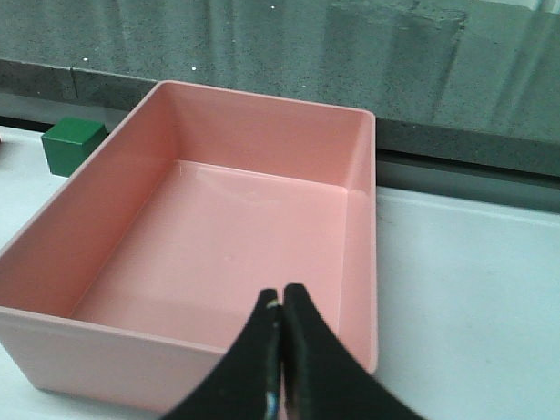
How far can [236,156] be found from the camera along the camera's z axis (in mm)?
537

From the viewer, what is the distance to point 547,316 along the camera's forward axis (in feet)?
1.34

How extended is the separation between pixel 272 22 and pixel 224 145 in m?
0.30

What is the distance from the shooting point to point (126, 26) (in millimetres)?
646

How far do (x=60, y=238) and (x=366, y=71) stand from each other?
1.406ft

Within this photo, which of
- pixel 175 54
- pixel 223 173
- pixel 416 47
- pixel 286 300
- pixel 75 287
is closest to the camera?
pixel 286 300

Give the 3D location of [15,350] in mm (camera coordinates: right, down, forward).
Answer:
(-168, 89, 290)

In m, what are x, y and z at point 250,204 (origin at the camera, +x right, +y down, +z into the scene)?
(-0.033, -0.006, 0.497)

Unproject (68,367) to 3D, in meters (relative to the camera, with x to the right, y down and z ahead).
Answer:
(-0.135, 0.101, 0.293)

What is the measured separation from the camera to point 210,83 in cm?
52.7

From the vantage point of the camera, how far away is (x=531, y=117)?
516mm

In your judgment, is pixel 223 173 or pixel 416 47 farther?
pixel 416 47

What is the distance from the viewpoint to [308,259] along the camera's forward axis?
1.438 ft

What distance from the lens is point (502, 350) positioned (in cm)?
37.9

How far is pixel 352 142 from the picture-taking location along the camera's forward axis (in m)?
0.50

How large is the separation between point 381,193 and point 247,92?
20.1 cm

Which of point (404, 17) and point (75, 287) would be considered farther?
point (404, 17)

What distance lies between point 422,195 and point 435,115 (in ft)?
0.32

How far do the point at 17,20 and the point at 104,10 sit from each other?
12.3cm

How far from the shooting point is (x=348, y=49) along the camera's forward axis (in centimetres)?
65.1

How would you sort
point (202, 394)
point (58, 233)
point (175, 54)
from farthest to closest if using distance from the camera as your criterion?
1. point (175, 54)
2. point (58, 233)
3. point (202, 394)

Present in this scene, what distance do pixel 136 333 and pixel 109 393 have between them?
8.5 cm
